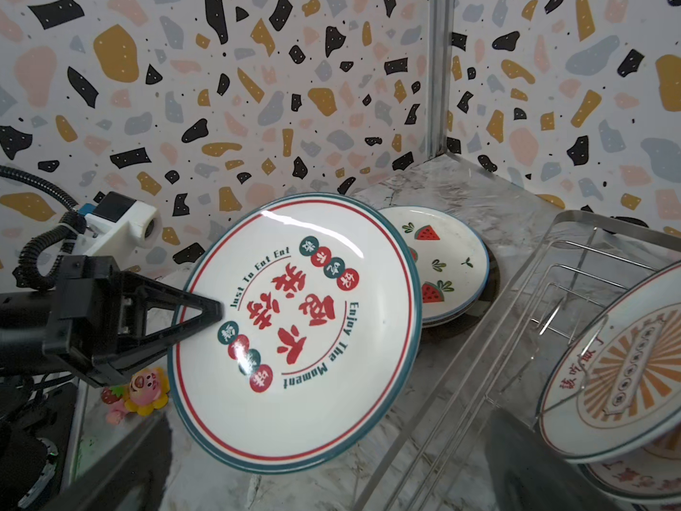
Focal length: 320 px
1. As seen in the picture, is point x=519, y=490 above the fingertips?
no
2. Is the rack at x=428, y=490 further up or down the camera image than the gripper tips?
down
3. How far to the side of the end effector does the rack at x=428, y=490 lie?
0.088m to the right
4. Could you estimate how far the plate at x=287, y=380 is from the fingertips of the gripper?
0.144m
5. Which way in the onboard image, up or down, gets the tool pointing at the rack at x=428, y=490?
down
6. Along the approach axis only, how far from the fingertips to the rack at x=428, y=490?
0.097m
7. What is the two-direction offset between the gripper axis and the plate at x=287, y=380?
0.028m to the left, then 0.097m down
